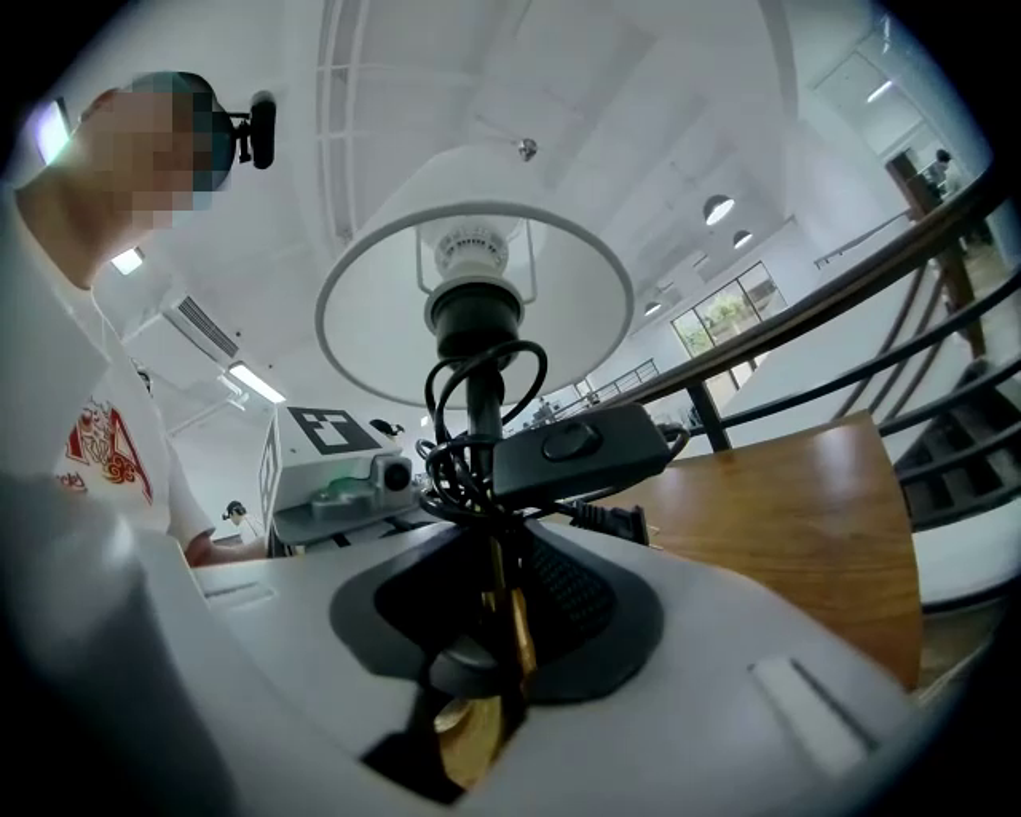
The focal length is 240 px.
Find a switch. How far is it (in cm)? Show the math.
Location: (576, 441)
Edge pixels: (543, 448), (599, 434)
Apparent size = sqrt((599 - 543)^2 + (448 - 434)^2) = 58 px
True size ≈ 2.5 cm
Depth = focal length * true size / apparent size = 240 * 2.5 / 58 = 10.3 cm
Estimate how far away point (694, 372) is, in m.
0.69
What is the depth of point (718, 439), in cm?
70.1
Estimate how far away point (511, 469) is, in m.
0.10
